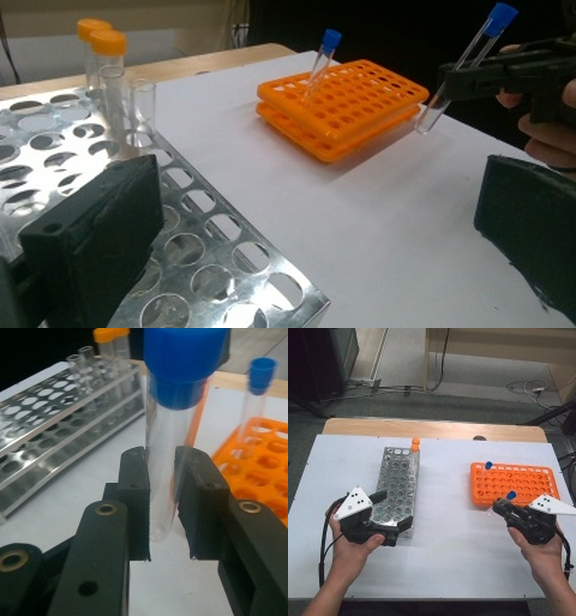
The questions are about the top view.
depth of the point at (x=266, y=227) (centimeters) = 27.4
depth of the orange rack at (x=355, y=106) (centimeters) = 38.2
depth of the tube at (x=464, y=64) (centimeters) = 25.3
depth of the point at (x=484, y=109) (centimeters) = 99.1
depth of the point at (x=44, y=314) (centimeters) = 5.7
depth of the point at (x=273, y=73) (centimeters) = 52.8
